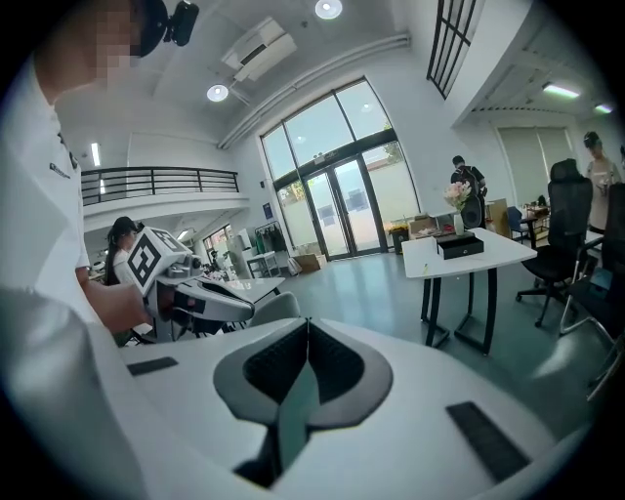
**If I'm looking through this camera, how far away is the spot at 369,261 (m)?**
About 3.219 meters.

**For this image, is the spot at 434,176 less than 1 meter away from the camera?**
No.

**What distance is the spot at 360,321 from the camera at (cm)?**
About 148.2 centimeters.

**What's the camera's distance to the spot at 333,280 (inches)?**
About 111.8 inches.

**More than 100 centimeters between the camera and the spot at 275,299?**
No.

